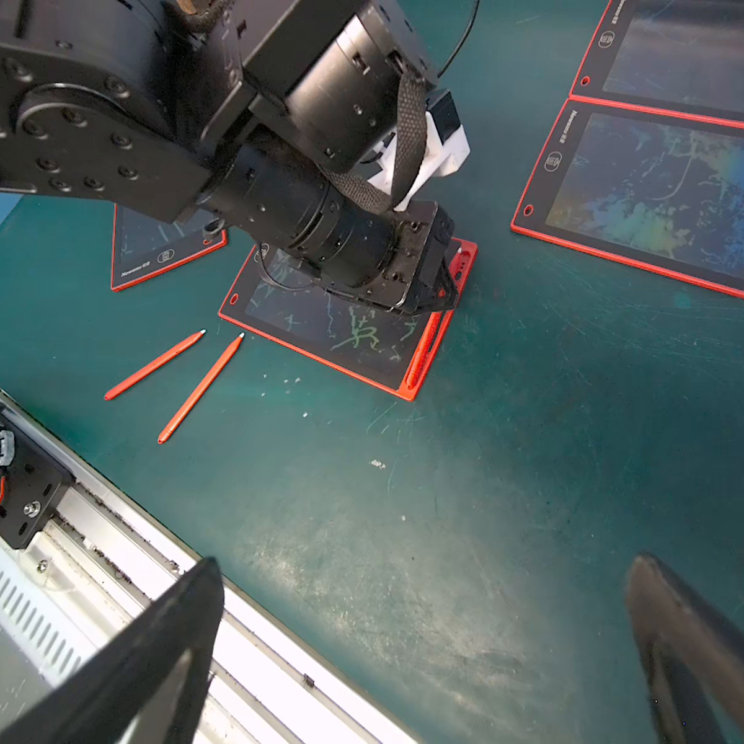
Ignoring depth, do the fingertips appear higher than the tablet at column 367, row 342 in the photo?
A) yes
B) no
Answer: B)
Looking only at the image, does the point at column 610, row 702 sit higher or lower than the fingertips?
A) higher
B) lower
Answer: B)
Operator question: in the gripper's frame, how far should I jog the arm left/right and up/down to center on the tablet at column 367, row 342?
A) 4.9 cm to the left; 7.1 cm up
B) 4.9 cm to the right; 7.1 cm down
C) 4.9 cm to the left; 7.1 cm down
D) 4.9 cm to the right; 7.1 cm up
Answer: C)
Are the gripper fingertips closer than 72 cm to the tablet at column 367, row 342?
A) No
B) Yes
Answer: B)
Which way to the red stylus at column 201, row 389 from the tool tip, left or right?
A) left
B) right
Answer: A)
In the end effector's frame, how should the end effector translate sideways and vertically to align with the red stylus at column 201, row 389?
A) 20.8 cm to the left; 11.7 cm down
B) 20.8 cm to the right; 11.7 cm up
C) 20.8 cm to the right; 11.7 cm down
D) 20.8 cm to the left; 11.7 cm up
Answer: A)
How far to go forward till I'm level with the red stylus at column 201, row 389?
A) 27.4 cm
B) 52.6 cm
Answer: A)
